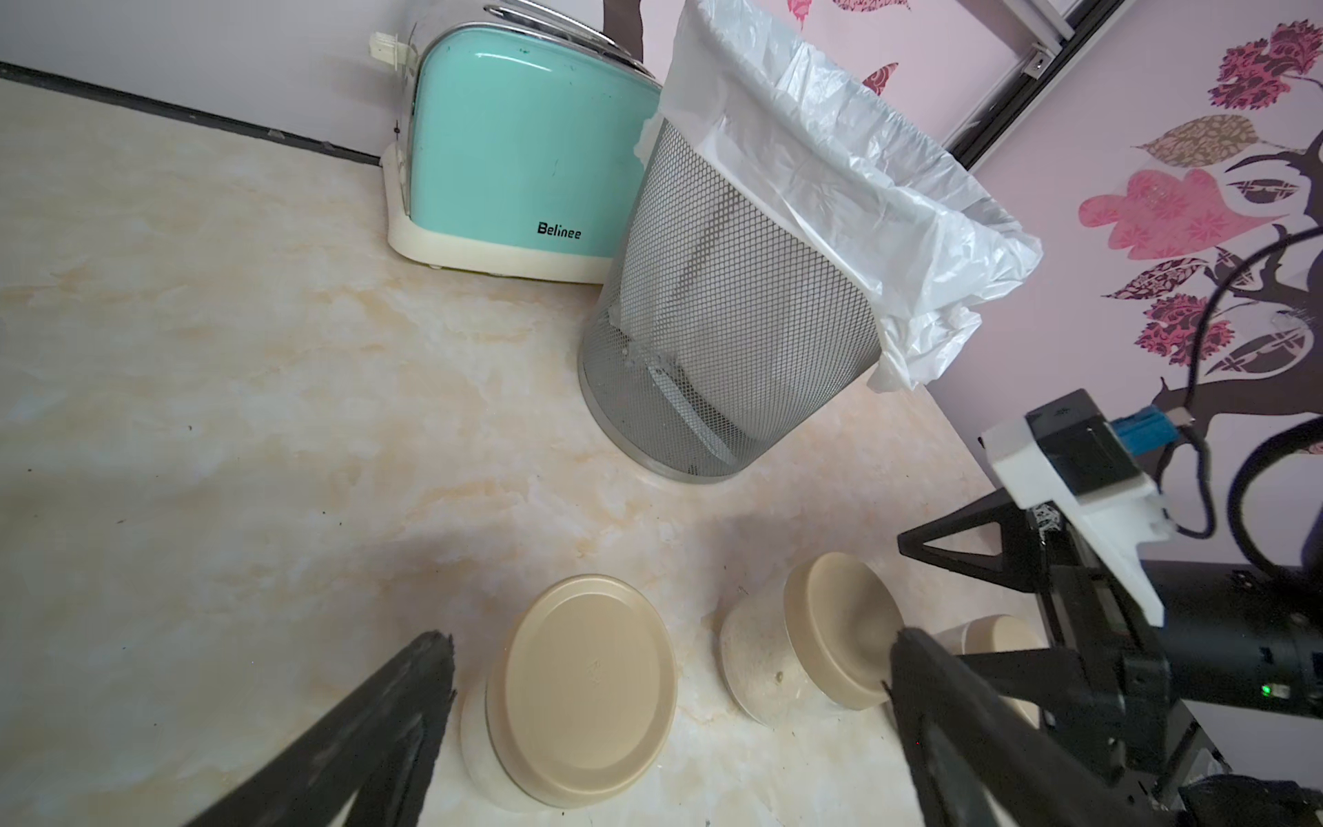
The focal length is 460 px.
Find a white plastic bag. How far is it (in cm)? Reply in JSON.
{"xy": [815, 150], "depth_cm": 20.8}
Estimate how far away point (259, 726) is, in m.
0.225
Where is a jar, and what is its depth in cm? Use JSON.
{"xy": [810, 632], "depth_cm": 26.9}
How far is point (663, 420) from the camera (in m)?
0.436
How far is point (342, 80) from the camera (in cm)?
44.0
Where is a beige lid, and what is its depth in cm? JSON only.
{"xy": [581, 684], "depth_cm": 19.5}
